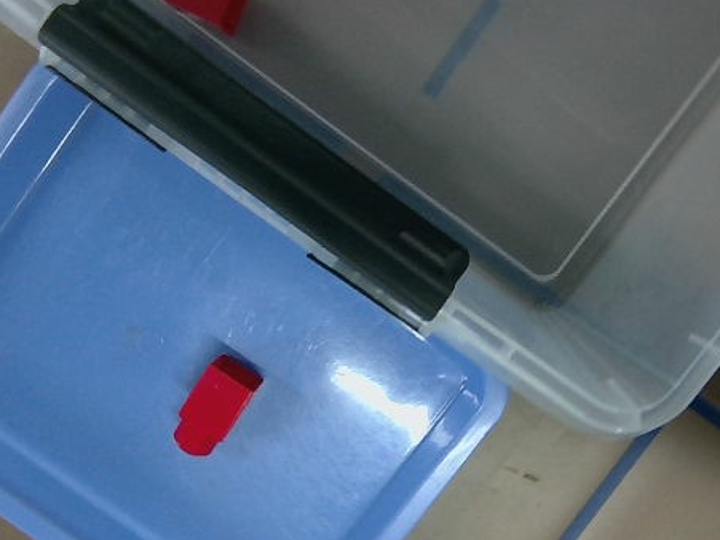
<question>For a 2cm opening, is the red block near 224,390 narrow enough? Return JSON.</question>
<answer>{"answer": false}</answer>
<question>Whats the length of the red block near 224,390
Give it in cm. Return JSON.</question>
<answer>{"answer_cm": 6.1}</answer>
